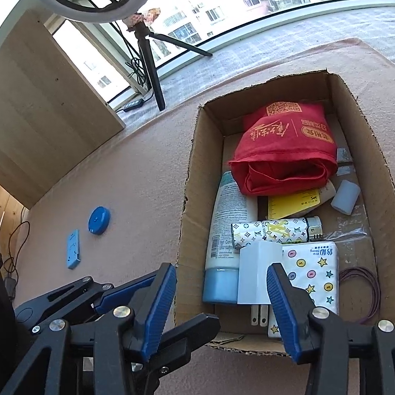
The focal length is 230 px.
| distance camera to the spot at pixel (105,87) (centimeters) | 57.4 |
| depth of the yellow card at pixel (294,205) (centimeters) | 19.2 |
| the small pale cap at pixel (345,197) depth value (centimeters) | 17.8 |
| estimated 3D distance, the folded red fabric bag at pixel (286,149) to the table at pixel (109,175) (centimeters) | 36.1 |
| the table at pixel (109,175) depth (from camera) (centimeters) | 43.9 |
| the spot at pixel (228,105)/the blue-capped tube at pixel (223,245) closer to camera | blue-capped tube at pixel (223,245) |
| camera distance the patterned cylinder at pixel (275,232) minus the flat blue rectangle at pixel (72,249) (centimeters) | -20.6 |
